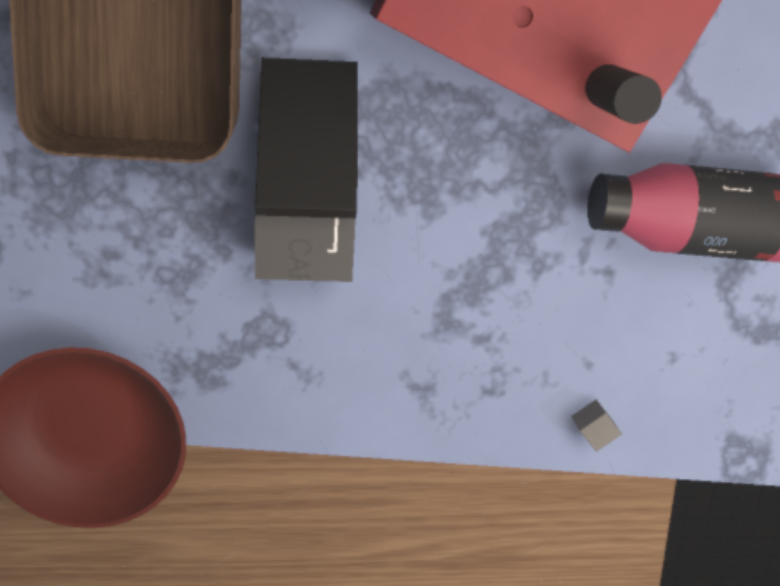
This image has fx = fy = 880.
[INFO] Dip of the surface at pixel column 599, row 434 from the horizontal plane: 0°
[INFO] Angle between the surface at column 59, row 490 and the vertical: 45°
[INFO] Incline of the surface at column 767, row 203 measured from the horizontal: 30°
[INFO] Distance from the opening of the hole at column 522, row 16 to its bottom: 0.3 cm
